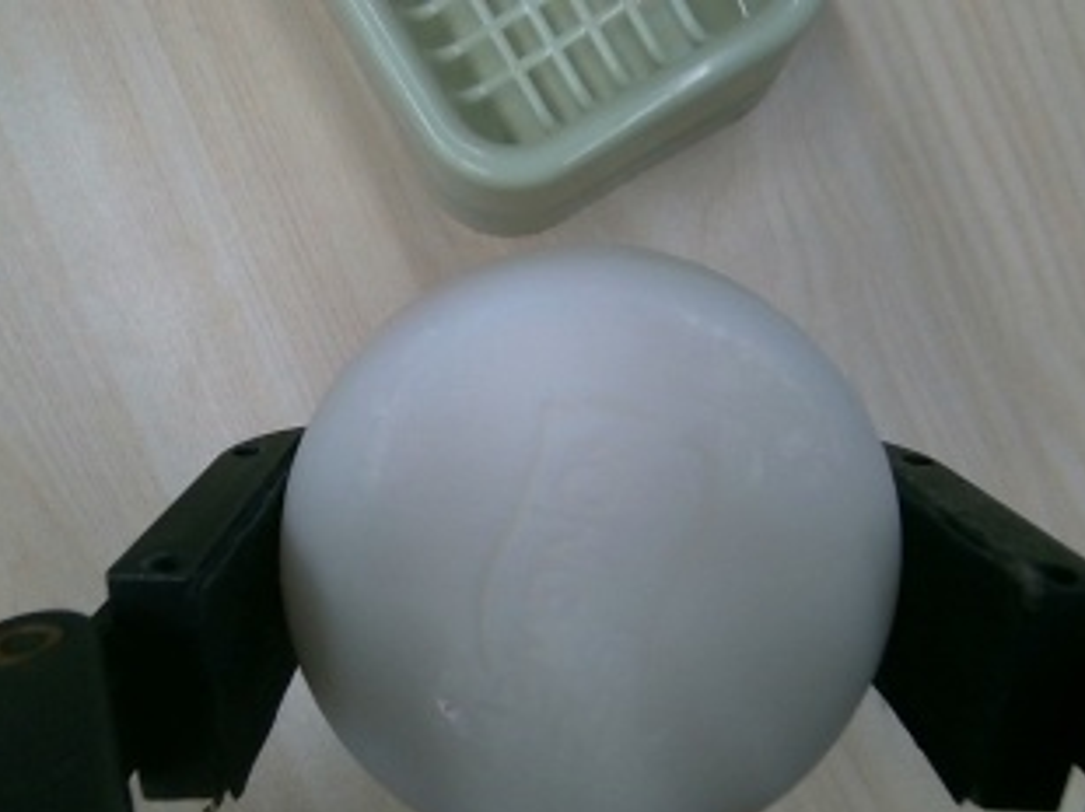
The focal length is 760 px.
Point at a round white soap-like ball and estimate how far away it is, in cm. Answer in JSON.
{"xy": [593, 526], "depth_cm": 6.8}
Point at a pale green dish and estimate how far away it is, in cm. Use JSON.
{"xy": [540, 92], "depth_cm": 15.4}
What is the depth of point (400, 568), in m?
0.071
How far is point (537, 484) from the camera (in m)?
0.068
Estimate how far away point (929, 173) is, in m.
0.170
